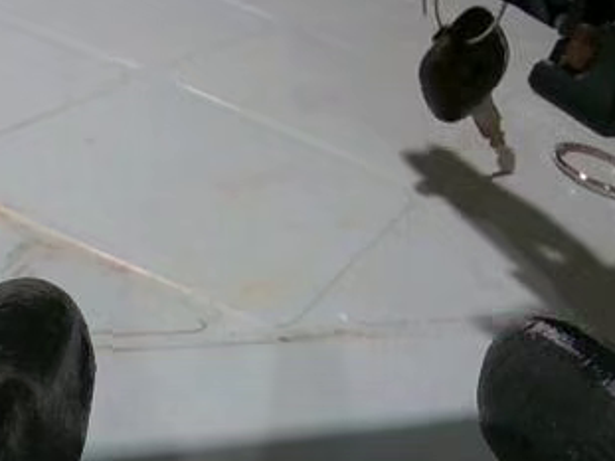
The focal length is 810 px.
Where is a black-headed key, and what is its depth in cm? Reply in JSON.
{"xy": [465, 66], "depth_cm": 26.1}
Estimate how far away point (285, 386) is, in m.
0.198
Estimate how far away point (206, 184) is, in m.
0.258
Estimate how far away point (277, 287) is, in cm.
22.6
